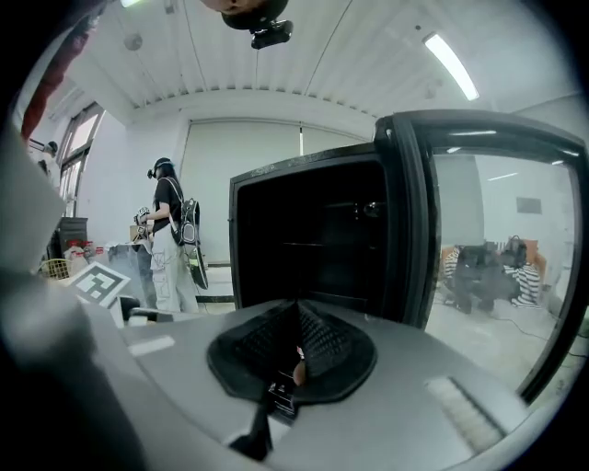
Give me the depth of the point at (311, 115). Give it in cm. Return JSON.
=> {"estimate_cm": 165.7}
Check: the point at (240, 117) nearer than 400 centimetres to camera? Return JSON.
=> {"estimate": true}
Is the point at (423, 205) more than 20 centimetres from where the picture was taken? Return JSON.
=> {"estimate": false}
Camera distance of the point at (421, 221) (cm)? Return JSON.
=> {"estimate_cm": 10.2}
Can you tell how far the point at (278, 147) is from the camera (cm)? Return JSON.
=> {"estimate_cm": 172.2}
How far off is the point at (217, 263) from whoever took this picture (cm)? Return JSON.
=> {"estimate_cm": 161.8}
